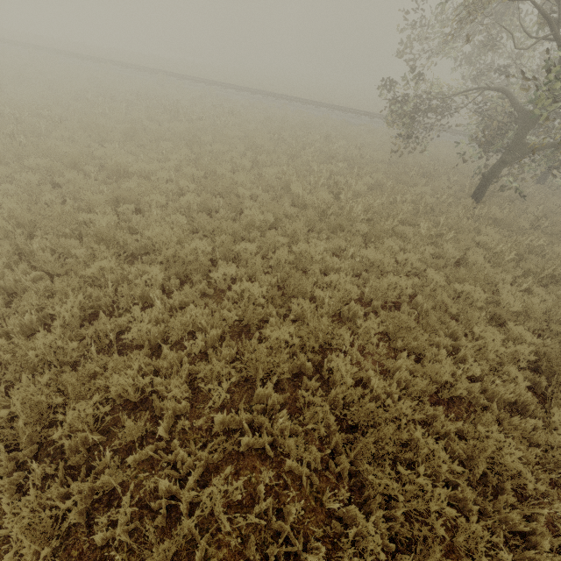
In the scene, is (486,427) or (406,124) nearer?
(486,427)

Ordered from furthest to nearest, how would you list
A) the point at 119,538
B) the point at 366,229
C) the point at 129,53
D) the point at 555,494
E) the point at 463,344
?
the point at 129,53 → the point at 366,229 → the point at 463,344 → the point at 555,494 → the point at 119,538

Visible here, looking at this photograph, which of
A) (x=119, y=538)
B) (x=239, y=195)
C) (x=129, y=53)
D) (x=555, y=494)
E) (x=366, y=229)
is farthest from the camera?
(x=129, y=53)

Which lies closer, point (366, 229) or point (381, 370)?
point (381, 370)

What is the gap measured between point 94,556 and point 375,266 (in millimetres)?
6594

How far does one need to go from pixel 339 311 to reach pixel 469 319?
2.67m

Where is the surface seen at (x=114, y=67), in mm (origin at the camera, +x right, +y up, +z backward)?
(-13491, 17264, -22781)

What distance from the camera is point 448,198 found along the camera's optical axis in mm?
10641

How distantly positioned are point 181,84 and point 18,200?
20079 millimetres

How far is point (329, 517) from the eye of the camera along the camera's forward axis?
325 centimetres

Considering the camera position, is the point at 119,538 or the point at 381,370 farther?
the point at 381,370

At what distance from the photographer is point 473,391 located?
4590 millimetres

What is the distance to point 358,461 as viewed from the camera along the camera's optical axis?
11.8 feet

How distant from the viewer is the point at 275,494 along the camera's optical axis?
11.0 ft

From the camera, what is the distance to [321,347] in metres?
5.11

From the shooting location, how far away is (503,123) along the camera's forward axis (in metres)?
10.4

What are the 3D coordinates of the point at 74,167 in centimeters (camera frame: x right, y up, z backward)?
(-638, 350, -871)

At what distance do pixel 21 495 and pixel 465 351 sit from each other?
21.5 ft
